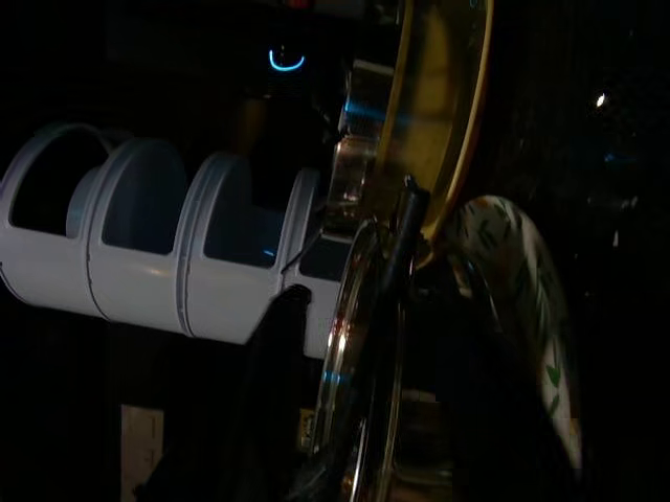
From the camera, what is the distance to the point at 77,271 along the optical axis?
441 mm

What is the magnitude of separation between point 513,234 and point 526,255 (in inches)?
0.60

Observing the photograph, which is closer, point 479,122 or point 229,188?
point 479,122

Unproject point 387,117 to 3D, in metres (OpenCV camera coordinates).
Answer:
(0.028, -0.073, 0.245)

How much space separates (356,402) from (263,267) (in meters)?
0.367

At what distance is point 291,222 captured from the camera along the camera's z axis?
470 mm

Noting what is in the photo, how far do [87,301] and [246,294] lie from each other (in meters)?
0.176

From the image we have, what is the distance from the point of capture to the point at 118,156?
1.502 feet

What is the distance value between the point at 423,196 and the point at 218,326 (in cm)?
42.1

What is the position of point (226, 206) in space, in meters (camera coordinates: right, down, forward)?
(-0.126, -0.042, 0.479)

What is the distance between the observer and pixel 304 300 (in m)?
0.101

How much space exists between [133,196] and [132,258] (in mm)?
75

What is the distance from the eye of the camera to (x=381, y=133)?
24.6 centimetres

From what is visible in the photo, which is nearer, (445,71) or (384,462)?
(384,462)

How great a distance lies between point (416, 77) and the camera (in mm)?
242

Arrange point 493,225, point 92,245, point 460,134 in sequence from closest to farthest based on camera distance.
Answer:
point 493,225 < point 460,134 < point 92,245

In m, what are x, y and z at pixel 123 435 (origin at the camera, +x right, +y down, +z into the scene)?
(-0.400, 0.357, 0.780)

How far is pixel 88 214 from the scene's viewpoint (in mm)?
436

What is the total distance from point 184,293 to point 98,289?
9.2cm

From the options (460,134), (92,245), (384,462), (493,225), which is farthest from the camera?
(92,245)

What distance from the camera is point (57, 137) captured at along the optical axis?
45.6cm

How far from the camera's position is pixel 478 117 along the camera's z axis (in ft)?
0.696

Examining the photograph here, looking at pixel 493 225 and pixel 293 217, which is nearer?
pixel 493 225
